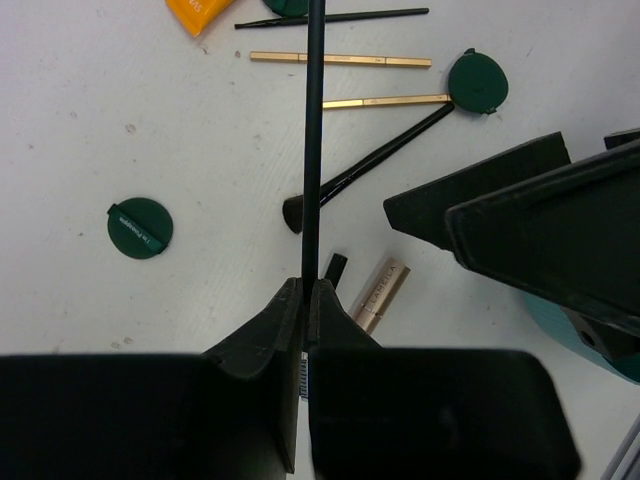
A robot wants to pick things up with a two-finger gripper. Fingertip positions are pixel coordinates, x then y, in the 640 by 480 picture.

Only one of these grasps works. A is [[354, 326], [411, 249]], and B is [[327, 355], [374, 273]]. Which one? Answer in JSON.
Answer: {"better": "A", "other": "finger_hits_object"}

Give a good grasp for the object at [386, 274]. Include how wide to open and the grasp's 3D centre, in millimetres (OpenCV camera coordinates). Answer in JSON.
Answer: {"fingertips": [[362, 275], [402, 299]], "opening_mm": 42, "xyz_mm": [53, 37, 343]}

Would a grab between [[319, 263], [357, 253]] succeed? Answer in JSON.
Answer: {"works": false, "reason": "slips"}

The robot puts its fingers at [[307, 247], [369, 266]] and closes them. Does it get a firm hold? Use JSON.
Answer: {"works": true}

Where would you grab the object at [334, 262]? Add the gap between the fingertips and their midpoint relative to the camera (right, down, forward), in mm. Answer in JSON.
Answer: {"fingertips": [[316, 257], [354, 271]], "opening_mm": 36, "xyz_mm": [12, 17, 341]}

